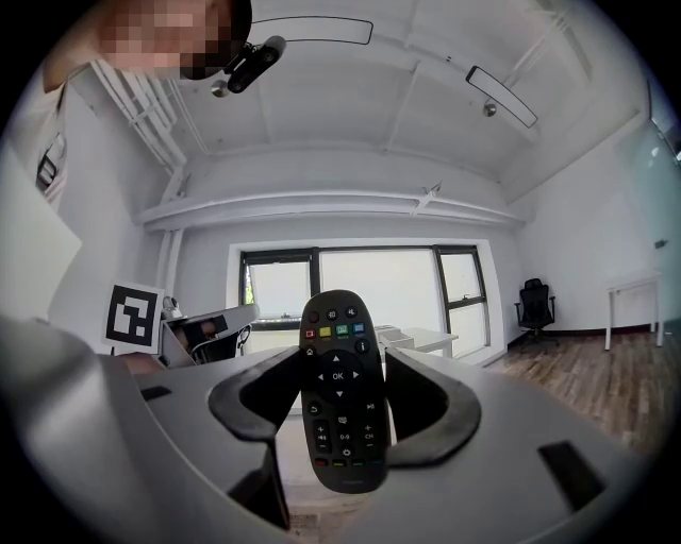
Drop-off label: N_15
<question>distance between the surface at <316, 405> and the remote control at <341, 387>? Report lengths in m.</question>
<answer>About 0.02 m.</answer>
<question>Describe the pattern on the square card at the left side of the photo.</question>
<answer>It has a blocky black-and-white pattern, like a fiducial marker.</answer>
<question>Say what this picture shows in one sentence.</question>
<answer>A fisheye view shows a dark remote control held between two black gripper jaws in a bright white room with windows, a desk and an office chair.</answer>
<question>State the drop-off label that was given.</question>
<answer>The drop-off label is N_15.</answer>
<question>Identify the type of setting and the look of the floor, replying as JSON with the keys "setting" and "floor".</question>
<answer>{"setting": "indoor room", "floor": "brown wood-look planks"}</answer>
